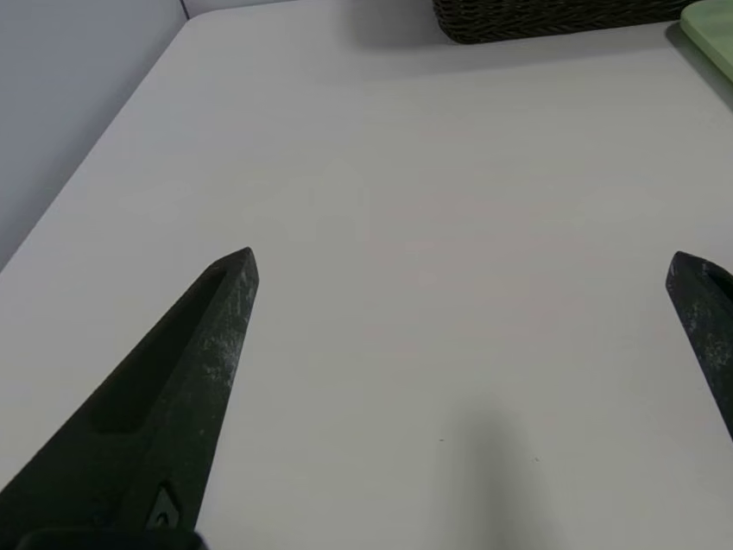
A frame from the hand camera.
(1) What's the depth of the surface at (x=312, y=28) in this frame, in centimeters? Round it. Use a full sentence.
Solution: Measured from the camera, the surface at (x=312, y=28) is 51 cm away.
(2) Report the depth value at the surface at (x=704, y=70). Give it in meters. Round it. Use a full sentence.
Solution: The camera sees the surface at (x=704, y=70) at a depth of 0.35 m.
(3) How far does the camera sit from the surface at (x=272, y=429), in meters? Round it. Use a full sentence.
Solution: Seen from the camera, the surface at (x=272, y=429) lies at a depth of 0.21 m.
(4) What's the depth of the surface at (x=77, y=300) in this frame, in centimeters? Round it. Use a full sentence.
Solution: The camera is separated from the surface at (x=77, y=300) by 28 cm.
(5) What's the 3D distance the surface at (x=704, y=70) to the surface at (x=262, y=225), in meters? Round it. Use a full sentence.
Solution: The vector from the surface at (x=704, y=70) to the surface at (x=262, y=225) has a length of 0.30 m.
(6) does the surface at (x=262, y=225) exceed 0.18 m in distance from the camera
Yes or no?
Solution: Yes.
